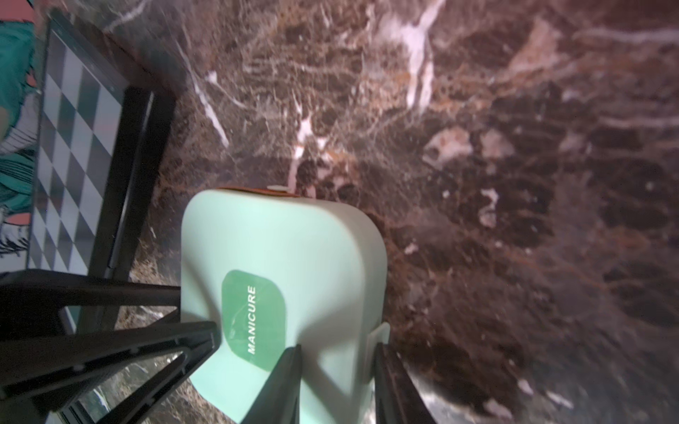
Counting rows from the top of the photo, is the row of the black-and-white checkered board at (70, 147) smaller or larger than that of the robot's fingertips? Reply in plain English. The row number is smaller for the black-and-white checkered board at (70, 147).
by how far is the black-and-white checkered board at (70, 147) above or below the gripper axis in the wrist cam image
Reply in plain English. In the tool frame, the up-or-down offset from the tool line to the black-and-white checkered board at (70, 147) is 5.1 cm up.
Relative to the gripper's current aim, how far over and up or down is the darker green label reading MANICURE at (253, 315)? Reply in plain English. Aiming the tool tip at the darker green label reading MANICURE at (253, 315) without moving forward requires 3.7 cm to the left and 0.6 cm up.
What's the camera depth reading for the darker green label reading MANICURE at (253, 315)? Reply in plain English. Along the camera's viewing axis, the darker green label reading MANICURE at (253, 315) is 10.4 cm out.
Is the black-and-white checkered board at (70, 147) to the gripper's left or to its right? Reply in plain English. Aligning the TCP with the black-and-white checkered board at (70, 147) requires a shift to the left.
